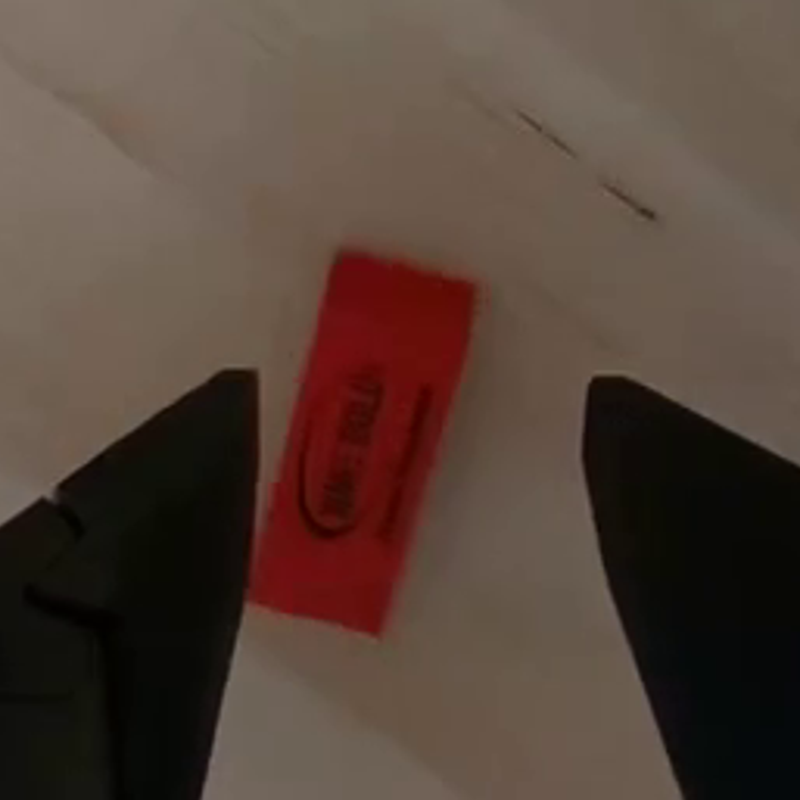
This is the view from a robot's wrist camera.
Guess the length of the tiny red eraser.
0.051 m

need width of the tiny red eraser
0.020 m

